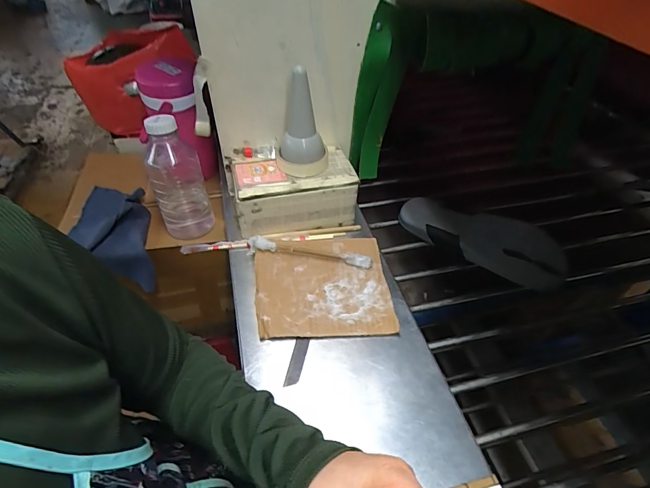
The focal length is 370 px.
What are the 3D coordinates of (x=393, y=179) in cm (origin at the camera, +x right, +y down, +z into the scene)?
(15.4, -14.4, 82.6)

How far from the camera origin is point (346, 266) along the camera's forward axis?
0.555 metres

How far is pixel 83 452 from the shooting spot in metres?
0.202

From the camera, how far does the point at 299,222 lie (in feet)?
1.957

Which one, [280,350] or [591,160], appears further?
[591,160]

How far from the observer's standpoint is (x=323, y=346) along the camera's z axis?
0.473 metres

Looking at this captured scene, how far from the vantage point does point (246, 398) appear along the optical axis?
0.298m

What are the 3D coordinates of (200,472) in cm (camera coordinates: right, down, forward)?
(-13.1, 24.1, 38.8)

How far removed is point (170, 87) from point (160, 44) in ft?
0.610

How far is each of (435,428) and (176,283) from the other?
0.582 m

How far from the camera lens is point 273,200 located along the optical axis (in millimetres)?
560

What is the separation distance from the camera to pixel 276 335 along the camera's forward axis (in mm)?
477

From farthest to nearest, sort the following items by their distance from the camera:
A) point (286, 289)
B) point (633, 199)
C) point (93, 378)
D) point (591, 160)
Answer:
point (591, 160), point (633, 199), point (286, 289), point (93, 378)

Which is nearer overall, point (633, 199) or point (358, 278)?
point (358, 278)

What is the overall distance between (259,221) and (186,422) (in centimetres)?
32.3

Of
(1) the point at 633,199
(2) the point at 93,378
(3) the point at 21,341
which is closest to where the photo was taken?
(3) the point at 21,341

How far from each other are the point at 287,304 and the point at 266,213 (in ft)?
0.489

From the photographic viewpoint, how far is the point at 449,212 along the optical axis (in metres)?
0.668

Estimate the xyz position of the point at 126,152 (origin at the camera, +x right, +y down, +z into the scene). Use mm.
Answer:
(-489, -226, 909)

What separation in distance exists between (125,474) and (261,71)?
0.502 metres

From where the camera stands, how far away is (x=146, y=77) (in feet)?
2.234

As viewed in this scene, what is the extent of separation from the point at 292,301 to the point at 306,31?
36.9 centimetres
